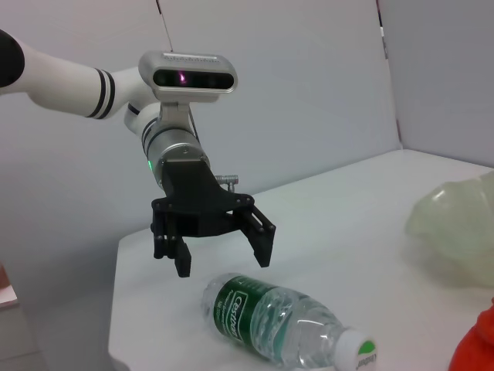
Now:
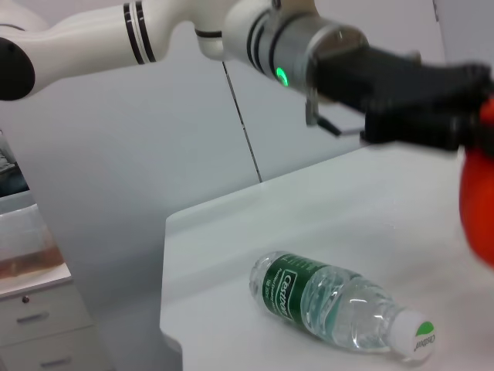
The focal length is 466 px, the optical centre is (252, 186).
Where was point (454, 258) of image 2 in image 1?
[397, 280]
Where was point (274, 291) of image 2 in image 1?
[225, 312]
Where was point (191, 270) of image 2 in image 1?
[142, 292]
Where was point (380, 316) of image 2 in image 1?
[325, 336]
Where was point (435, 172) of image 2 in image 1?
[382, 198]
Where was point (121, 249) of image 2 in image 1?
[71, 270]
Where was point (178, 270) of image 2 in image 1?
[130, 292]
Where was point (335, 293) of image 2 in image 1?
[283, 314]
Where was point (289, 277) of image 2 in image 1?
[239, 298]
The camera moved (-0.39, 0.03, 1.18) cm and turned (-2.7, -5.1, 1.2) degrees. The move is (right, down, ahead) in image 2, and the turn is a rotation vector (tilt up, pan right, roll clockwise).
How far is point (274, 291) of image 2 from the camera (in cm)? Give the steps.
Match in image 1: (225, 312)
Lens distortion: small
Corrected for the turn = (225, 312) rotated by (2.7, 5.1, -1.2) degrees = (269, 289)
Shift in x = 269 − 274 = -5 px, too small to triangulate
Depth by eye ≈ 42.7 cm
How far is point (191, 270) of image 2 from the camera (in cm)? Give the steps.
Match in image 1: (142, 292)
Lens distortion: small
Corrected for the turn = (142, 292) rotated by (2.7, 5.1, -1.2) degrees = (188, 269)
Shift in x = 188 − 191 = -3 px, too small to triangulate
Depth by eye ≈ 63.3 cm
